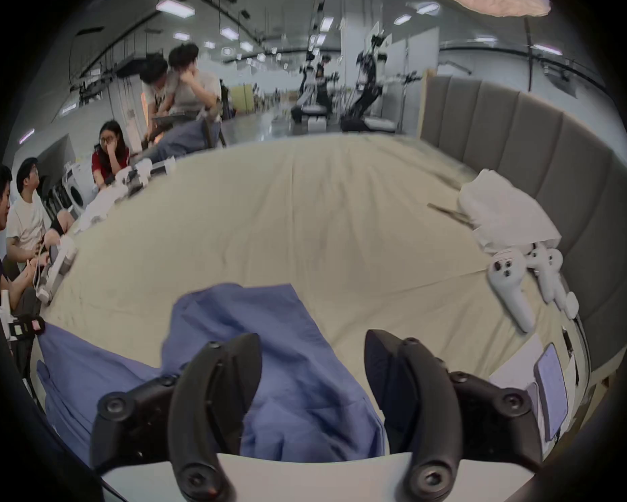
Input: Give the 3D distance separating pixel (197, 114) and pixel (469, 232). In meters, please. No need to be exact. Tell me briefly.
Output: Measured point to point, pixel (197, 114) and pixel (469, 232) are 1.53 m apart.
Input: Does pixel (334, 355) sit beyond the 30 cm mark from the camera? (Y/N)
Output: N
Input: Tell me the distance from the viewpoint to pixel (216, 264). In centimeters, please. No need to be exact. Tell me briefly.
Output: Relative to the camera, pixel (216, 264) sits at a depth of 26 cm.
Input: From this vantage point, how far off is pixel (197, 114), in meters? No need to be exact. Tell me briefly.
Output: From where the picture was taken, pixel (197, 114) is about 0.92 m away.
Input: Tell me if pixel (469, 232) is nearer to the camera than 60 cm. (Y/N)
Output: Y
